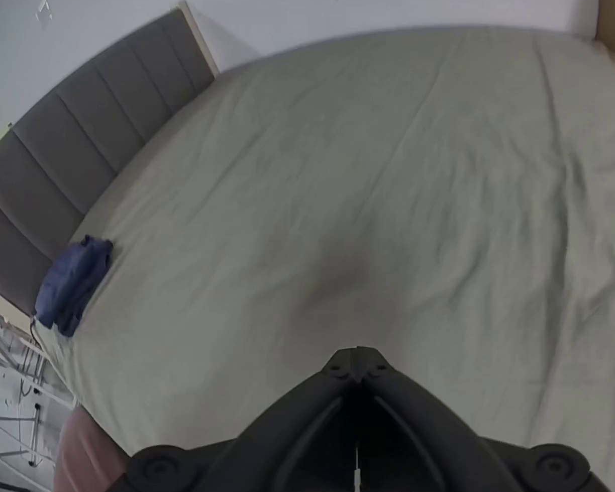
In the comparison between point x=438, y=1 and point x=200, y=267, the closer to the camera is point x=200, y=267.
Point x=240, y=251 and point x=390, y=104 differ in depth, and the closer of them is point x=240, y=251.
Relative to the camera, point x=420, y=100 sits at a depth of 41 cm.
The z-distance from the camera to point x=271, y=13 is 83 cm.
The estimated distance from point x=390, y=104 to point x=438, y=1 is 63 cm.
The estimated depth of point x=362, y=268 from the camera is 27 cm.
